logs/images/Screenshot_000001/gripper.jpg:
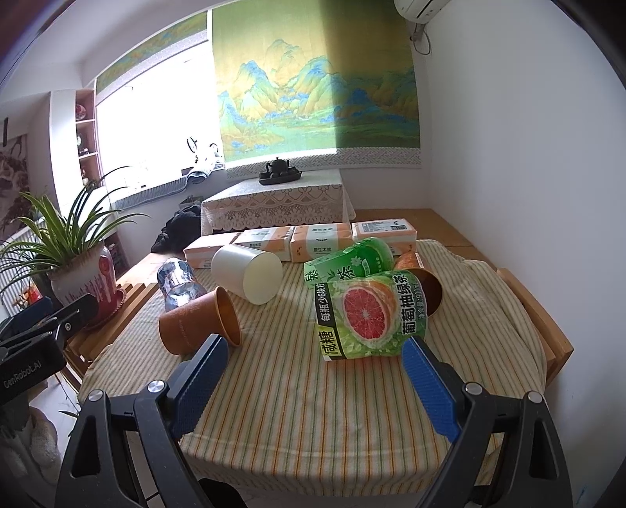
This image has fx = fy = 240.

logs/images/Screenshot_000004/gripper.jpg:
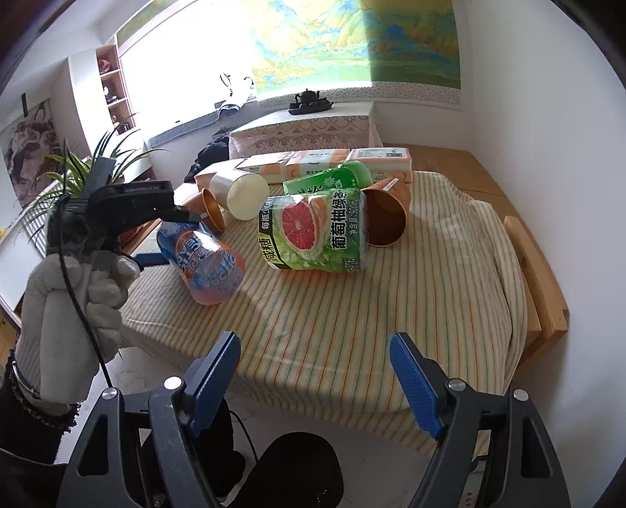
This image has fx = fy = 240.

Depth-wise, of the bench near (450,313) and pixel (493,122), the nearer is the bench near (450,313).
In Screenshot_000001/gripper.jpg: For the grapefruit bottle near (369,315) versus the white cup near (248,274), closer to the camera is the grapefruit bottle.
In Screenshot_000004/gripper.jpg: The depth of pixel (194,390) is 68 millimeters.
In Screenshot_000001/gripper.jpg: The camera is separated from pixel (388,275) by 220 millimeters.
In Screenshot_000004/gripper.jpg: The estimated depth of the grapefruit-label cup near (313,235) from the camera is 210 millimeters.
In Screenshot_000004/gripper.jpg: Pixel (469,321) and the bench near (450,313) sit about 21 millimeters from each other.
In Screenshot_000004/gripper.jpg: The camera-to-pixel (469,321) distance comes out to 185 millimeters.
